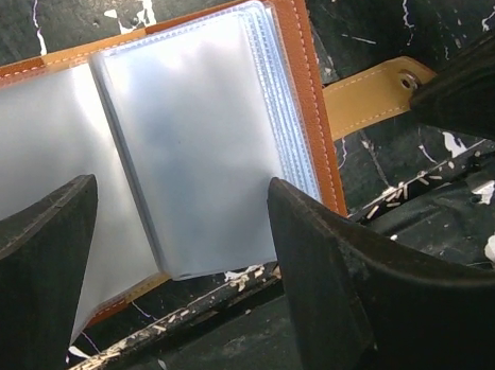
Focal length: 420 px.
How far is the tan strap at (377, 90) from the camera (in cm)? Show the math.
True size ≈ 2.1 cm
Endpoints: (369, 69), (389, 118)
Size in the image = √((389 - 369)² + (118 - 69)²) = 53 px
Distance = focal length × true size / size in the image = 420 × 2.1 / 53 = 16.6 cm
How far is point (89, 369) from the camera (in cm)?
20.0
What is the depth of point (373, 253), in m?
0.08
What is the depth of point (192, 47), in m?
0.15
